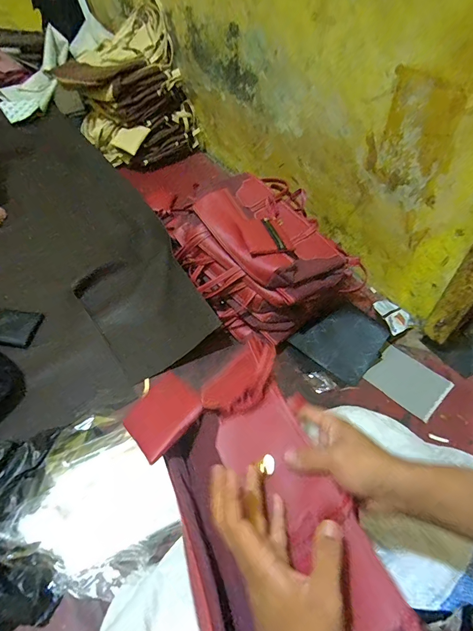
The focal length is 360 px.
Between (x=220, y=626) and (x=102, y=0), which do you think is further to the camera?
(x=102, y=0)

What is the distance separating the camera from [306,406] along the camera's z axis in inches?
16.25

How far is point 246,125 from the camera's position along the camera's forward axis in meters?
1.341

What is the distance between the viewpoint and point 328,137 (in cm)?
99.6

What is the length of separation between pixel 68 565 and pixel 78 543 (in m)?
0.034

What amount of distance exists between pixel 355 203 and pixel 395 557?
0.865 m

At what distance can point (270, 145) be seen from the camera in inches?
50.19

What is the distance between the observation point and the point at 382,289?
102.2 cm

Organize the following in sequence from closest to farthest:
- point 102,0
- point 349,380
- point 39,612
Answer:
point 39,612
point 349,380
point 102,0

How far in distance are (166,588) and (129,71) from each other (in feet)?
5.419

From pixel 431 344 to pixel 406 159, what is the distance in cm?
45.5

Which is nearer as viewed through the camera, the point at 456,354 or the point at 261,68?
the point at 456,354

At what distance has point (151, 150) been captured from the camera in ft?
5.039

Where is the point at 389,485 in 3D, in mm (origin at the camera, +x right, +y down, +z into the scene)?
(142, 157, 334)

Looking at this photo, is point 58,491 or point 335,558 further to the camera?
point 58,491

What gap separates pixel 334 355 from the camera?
88.2 centimetres

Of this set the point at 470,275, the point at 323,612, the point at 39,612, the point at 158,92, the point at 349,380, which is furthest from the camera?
the point at 158,92

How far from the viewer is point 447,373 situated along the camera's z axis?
872 millimetres

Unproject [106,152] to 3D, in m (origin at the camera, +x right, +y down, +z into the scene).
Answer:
(-0.554, -0.693, 1.535)

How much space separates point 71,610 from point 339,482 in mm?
528

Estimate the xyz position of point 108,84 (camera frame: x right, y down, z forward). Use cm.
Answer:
(-51.1, -92.2, 144.1)

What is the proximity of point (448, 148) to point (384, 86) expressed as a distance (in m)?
0.197

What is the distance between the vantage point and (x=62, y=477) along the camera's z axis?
67.3 centimetres
